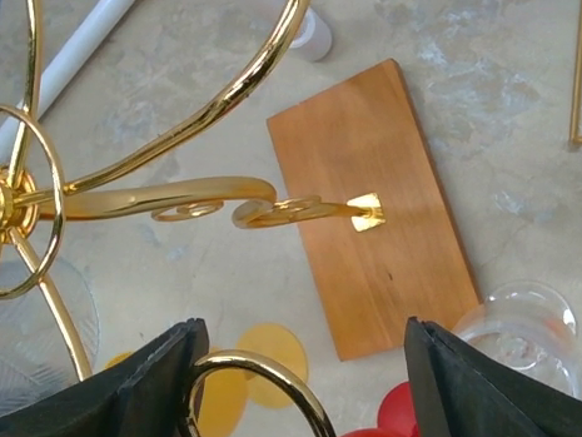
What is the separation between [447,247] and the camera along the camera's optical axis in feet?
1.300

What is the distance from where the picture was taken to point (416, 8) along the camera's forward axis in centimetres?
43.3

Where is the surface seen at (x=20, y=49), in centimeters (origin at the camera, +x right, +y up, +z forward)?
(-31.3, 19.6, 64.0)

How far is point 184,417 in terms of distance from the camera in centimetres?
11.8

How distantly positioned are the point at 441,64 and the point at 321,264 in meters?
0.186

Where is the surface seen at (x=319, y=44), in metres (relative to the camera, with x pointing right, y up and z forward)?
(0.024, 0.141, 0.440)

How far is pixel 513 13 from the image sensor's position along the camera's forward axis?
1.308 ft

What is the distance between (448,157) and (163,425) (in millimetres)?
358

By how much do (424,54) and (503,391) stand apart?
0.384m

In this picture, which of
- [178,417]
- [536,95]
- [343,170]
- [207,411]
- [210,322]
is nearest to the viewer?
[178,417]

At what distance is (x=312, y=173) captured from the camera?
449mm

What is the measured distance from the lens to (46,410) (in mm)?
84

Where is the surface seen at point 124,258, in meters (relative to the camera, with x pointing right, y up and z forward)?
(-0.169, -0.041, 0.560)

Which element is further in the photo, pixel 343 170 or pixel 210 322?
pixel 210 322

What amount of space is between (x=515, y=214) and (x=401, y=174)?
0.089 meters

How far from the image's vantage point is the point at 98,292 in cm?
57.6

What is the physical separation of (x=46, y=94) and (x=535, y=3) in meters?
0.485

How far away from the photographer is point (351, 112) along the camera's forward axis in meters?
0.432

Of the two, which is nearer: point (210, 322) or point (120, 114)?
point (210, 322)

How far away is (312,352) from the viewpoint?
18.29 inches

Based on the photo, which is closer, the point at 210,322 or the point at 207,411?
the point at 207,411

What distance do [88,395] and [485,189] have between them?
1.203ft

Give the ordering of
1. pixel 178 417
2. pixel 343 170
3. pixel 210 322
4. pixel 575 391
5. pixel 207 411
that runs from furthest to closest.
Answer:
1. pixel 210 322
2. pixel 343 170
3. pixel 207 411
4. pixel 575 391
5. pixel 178 417
